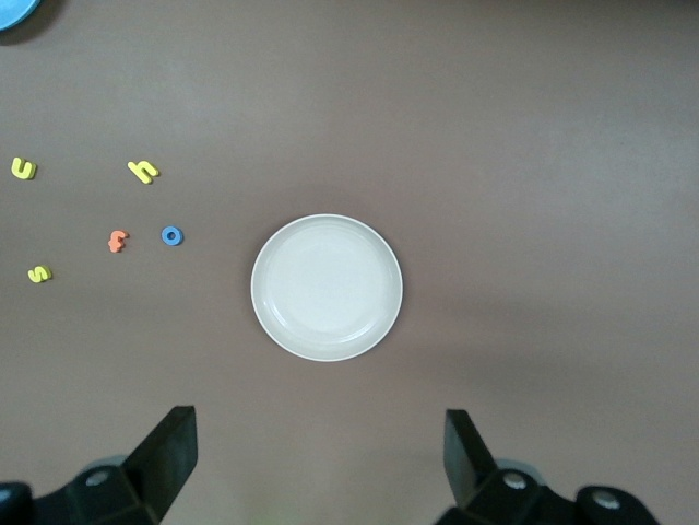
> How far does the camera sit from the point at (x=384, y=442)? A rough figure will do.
62 cm
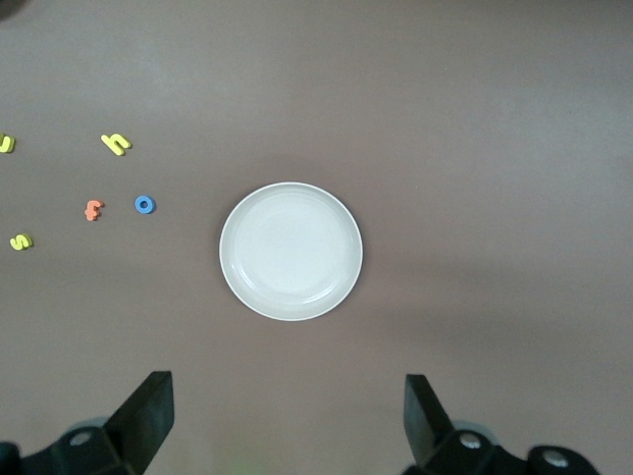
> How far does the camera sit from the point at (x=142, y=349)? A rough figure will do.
61 cm
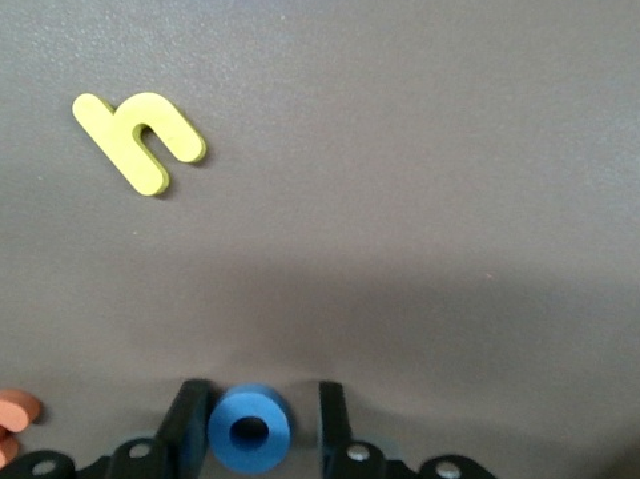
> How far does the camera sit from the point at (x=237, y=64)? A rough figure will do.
15 cm
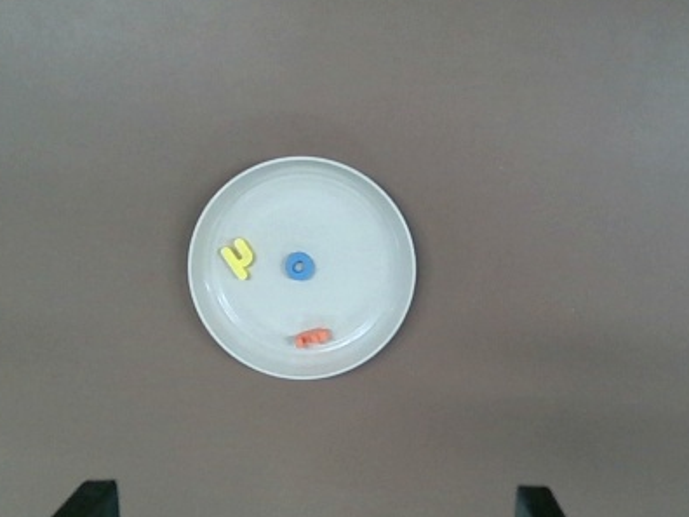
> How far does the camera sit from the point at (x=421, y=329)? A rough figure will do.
62 cm
